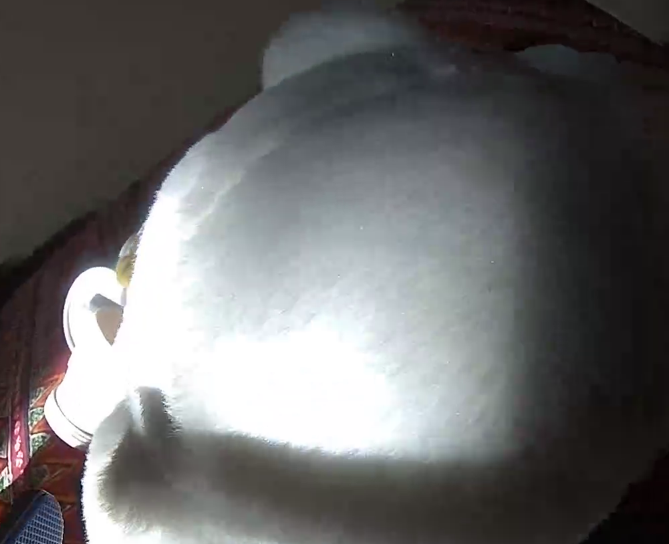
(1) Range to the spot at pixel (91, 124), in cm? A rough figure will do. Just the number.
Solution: 53
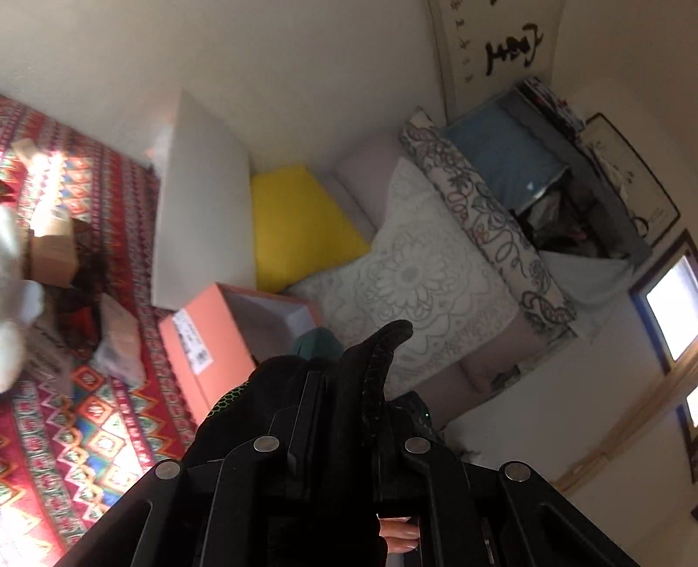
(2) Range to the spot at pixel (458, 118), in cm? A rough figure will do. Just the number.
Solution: 116
